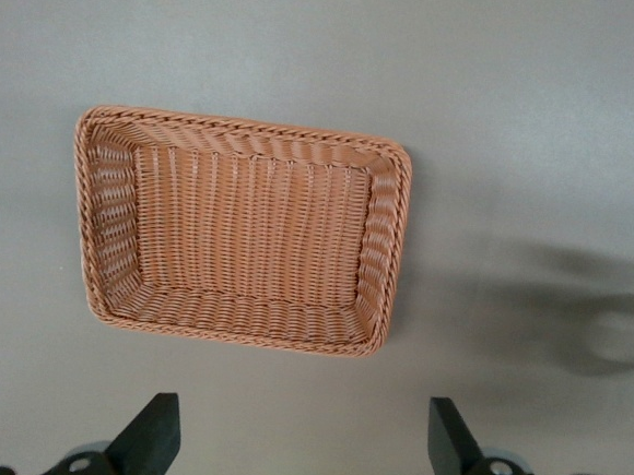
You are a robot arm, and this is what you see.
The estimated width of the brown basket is 246 millimetres.
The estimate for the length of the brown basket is 346 millimetres.
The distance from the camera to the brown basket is 510 millimetres.
